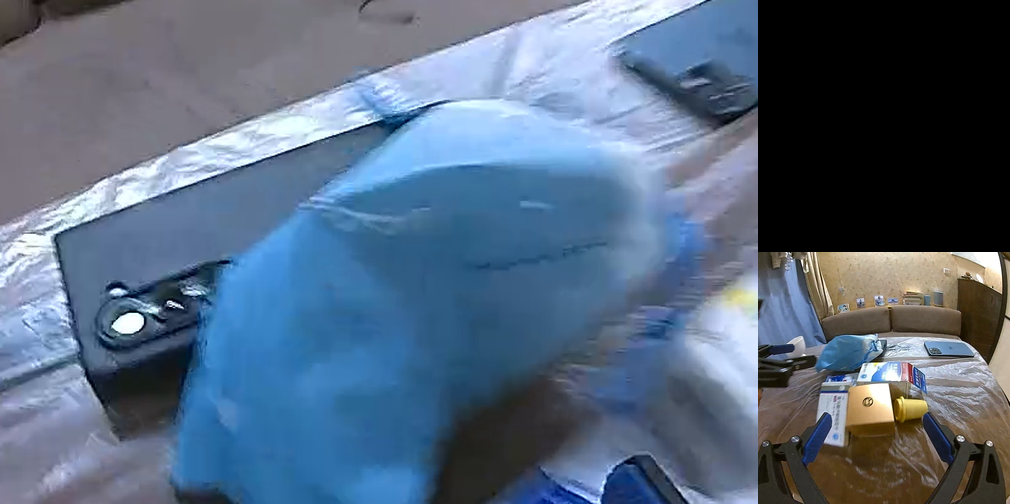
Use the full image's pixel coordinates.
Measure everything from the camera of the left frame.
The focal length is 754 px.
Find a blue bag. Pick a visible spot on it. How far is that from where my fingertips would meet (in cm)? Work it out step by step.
Where the fingertips would meet: at (283, 464), depth ≈ 13.1 cm
Blue bag: at (391, 324), depth ≈ 16.8 cm
Forward = object depth - fingertip depth = 16.8 - 13.1 = 3.7 cm
Right of the fingertips ≈ 2.4 cm
Down from the fingertips ≈ -2.2 cm
Total distance = √(forward² + right² + down²) = √(3.7² + 2.4² + (-2.2)²) = 4.9 cm
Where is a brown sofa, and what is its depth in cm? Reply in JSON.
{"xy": [1, 6], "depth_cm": 122.3}
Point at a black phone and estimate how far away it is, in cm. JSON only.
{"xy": [160, 308], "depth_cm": 23.8}
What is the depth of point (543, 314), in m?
0.179
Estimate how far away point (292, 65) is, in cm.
110.7
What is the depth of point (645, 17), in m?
0.356
